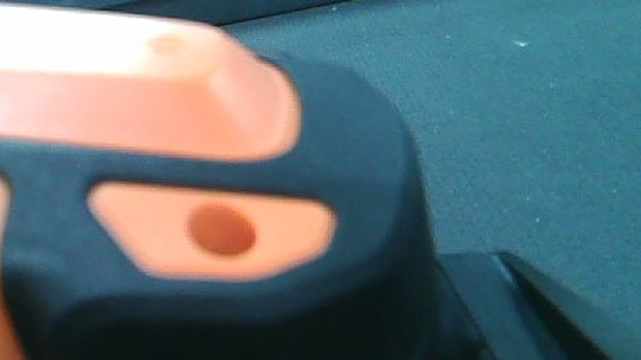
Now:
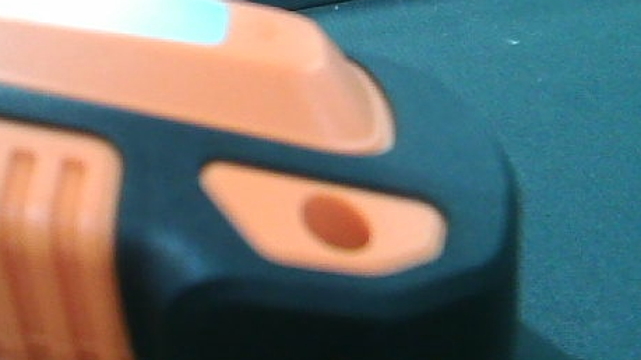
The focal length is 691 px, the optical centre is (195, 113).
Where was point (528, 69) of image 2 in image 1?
[538, 73]
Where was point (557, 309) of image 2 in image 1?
hidden
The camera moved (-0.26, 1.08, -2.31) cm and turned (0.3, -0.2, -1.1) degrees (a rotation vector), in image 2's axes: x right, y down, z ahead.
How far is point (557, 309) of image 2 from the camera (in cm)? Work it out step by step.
Match in image 1: hidden, so can't triangulate
Depth by eye ≈ 26.5 cm
